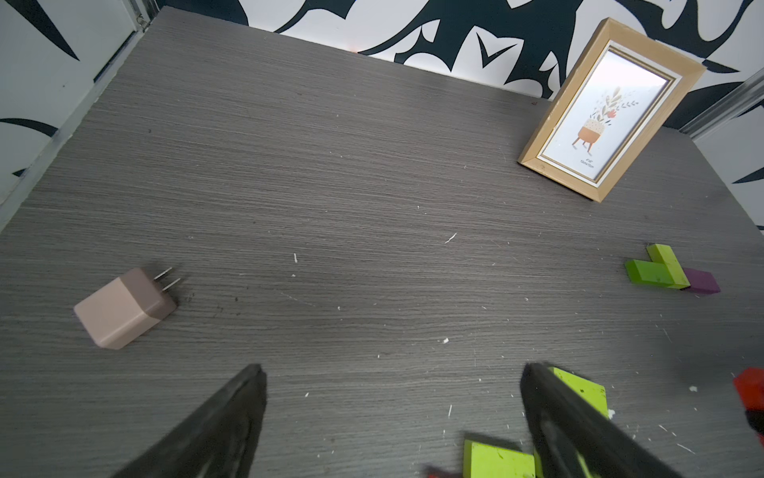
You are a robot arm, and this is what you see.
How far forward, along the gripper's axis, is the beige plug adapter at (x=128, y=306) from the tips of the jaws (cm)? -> 9.5 cm.
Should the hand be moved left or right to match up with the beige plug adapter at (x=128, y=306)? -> Left.
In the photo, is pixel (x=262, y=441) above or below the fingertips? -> Below.
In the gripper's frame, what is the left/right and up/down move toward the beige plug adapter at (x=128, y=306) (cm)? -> 20.0 cm to the left and 5.3 cm down.
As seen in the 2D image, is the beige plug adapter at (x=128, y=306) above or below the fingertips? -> Above.
